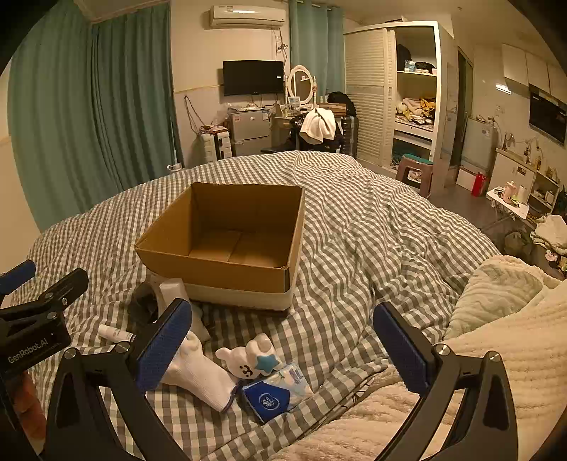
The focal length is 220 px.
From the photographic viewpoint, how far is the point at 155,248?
0.297 metres

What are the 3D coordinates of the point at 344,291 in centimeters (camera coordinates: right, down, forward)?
(10.4, 9.1, 34.9)

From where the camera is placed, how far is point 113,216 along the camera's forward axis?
53.9 cm

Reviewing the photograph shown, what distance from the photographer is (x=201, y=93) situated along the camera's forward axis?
6.299 feet

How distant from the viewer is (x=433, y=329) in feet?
0.765

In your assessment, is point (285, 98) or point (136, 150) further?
point (285, 98)

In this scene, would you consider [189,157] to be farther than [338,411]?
Yes

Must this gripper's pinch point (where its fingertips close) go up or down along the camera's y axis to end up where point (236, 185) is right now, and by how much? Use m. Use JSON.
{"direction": "up", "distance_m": 0.127}

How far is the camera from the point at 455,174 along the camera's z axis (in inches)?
94.21

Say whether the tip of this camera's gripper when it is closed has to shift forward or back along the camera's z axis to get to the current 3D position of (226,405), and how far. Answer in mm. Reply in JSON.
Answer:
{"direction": "forward", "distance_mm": 41}

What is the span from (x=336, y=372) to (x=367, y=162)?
300.4 cm

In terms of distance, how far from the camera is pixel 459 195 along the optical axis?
214.3 centimetres

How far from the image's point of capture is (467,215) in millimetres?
1767

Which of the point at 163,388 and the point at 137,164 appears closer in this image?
the point at 163,388

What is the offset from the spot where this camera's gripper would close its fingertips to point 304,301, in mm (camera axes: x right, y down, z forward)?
(32, 62, 195)

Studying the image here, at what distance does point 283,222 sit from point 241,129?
1.966 m

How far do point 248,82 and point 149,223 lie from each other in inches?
91.34

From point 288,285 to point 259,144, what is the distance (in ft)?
7.368

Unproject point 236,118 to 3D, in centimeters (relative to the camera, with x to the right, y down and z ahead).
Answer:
(-45.7, -118.5, 191.6)

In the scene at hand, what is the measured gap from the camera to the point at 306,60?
214.3cm

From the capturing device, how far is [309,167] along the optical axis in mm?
789

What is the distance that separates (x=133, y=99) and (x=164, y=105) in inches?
15.35

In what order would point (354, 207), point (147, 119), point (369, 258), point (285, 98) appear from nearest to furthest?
point (369, 258)
point (354, 207)
point (147, 119)
point (285, 98)

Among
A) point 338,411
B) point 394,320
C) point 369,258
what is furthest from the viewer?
point 369,258

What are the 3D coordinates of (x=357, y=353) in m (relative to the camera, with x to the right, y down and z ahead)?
(0.098, 0.153, 0.249)

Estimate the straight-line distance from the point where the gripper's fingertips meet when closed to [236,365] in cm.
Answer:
14.2

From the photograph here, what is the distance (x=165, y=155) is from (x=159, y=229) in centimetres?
234.8
